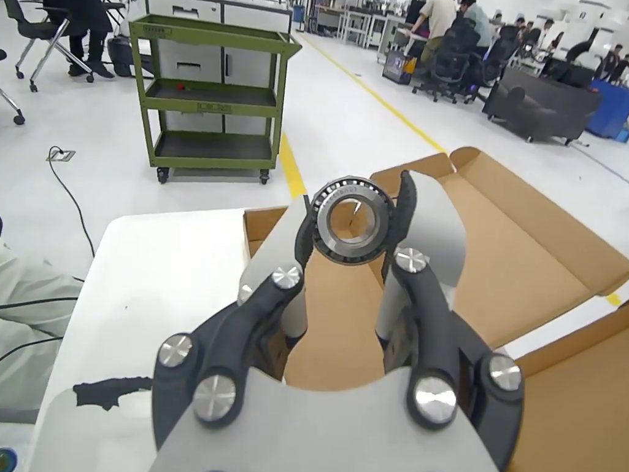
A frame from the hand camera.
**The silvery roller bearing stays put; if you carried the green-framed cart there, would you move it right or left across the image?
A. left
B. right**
B.

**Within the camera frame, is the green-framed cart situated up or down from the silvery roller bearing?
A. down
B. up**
B.

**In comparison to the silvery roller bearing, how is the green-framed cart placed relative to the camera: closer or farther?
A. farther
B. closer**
A.

